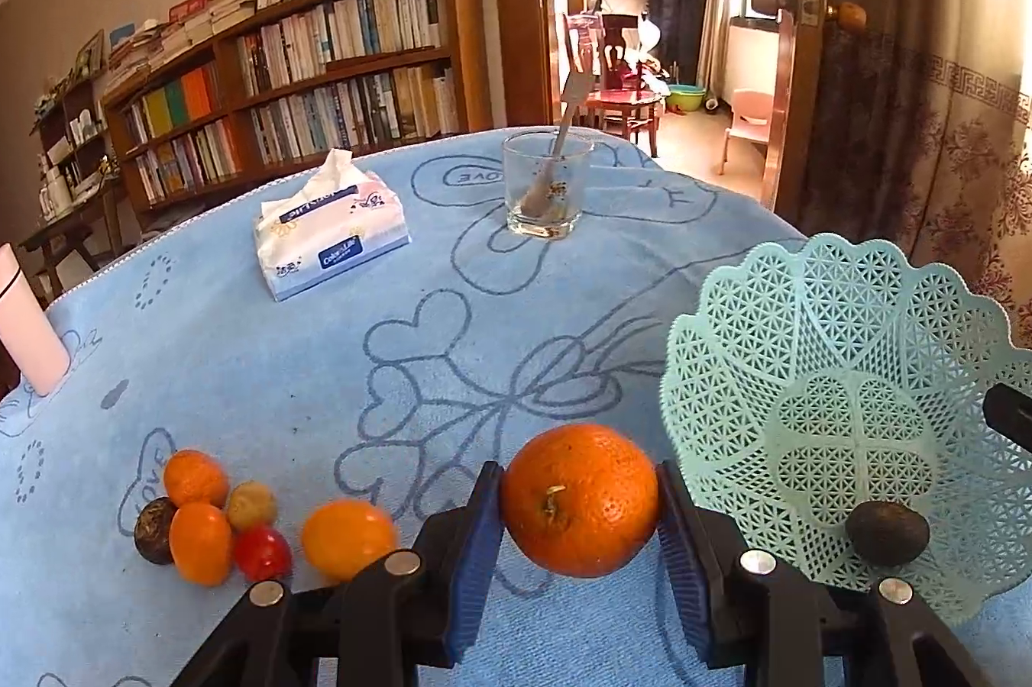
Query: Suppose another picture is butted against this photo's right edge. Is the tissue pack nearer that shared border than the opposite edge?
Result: no
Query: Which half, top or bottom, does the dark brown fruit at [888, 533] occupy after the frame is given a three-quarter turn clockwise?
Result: top
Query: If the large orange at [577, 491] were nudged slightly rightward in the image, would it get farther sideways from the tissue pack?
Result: yes
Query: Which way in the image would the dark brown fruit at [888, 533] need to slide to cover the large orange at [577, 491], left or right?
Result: left
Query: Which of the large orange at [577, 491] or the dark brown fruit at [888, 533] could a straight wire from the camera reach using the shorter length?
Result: the large orange
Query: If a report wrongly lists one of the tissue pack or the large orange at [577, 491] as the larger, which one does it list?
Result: the large orange
